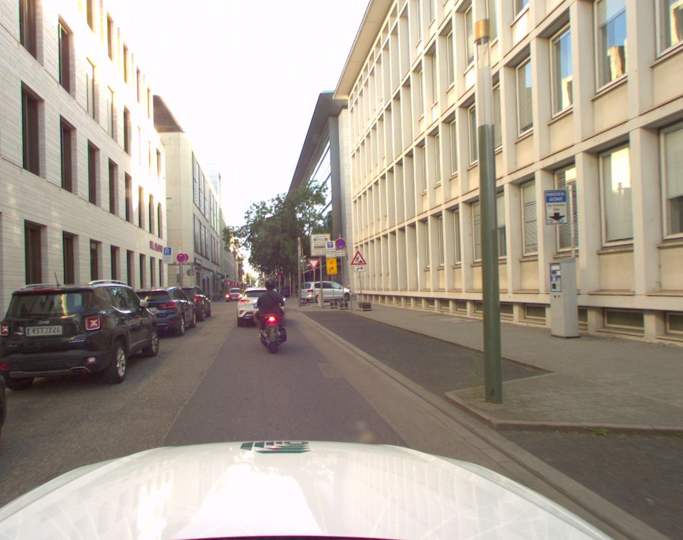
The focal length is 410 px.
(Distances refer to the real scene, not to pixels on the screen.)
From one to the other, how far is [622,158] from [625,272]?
7.34ft

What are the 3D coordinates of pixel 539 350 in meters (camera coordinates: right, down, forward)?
(3.54, 1.49, 8.43)

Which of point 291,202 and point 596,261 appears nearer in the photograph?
point 596,261

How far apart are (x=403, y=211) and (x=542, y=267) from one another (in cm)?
1080

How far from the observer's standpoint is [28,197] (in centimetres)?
1099

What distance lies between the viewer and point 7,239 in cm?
990

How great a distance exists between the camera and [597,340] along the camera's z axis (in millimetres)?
9227

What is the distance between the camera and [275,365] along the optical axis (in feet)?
25.9

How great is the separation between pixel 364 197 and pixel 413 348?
19.2 m

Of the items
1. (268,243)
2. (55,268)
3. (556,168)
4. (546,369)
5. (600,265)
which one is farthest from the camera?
(268,243)

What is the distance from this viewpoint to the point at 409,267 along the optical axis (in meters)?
20.1

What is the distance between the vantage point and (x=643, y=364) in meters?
6.98

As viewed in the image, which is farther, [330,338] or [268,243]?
[268,243]

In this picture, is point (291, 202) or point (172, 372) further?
point (291, 202)

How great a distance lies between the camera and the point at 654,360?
7.19 meters

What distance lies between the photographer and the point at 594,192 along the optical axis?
9.94 metres

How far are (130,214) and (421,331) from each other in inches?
686

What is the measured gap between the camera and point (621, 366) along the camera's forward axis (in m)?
6.87

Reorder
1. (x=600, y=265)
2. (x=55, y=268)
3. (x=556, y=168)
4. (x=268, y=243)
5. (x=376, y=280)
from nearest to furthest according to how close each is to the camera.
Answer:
(x=600, y=265) < (x=556, y=168) < (x=55, y=268) < (x=376, y=280) < (x=268, y=243)

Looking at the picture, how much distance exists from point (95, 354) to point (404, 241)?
56.5ft

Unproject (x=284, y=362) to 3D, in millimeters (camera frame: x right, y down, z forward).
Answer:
(-1182, 1804, 8058)

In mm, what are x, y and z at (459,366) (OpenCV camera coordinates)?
(1942, 1658, 7562)

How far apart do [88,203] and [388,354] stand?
44.9 feet
